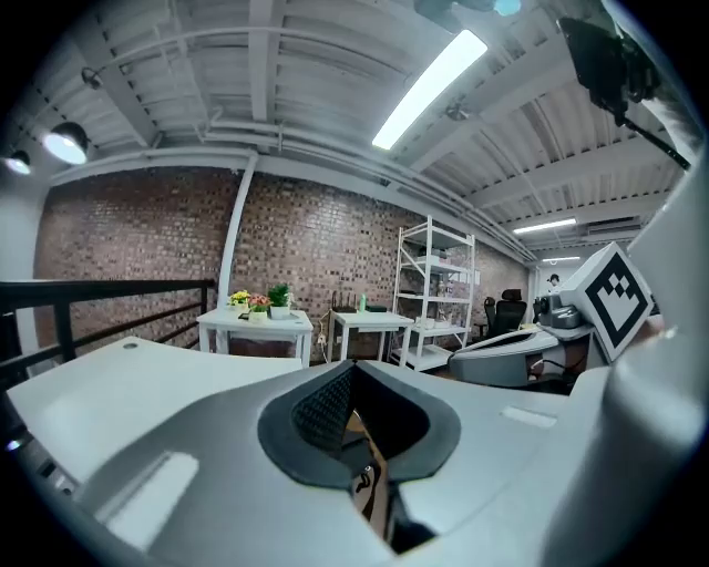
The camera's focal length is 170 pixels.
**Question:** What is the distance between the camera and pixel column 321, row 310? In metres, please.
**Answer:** Depth: 2.03 m.

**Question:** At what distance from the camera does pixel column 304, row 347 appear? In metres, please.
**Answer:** Depth: 1.16 m.

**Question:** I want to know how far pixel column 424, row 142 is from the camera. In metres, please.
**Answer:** Looks like 1.59 m.

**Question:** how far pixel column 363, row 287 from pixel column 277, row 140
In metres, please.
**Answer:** Around 2.08 m.

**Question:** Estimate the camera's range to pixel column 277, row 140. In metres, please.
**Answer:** 1.42 m from the camera.

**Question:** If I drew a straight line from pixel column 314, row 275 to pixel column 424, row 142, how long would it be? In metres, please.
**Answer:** Roughly 2.14 m in a straight line.

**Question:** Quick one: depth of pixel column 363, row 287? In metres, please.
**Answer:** It's about 2.23 m away.

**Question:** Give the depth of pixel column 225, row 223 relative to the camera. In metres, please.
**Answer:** Close to 1.60 m.

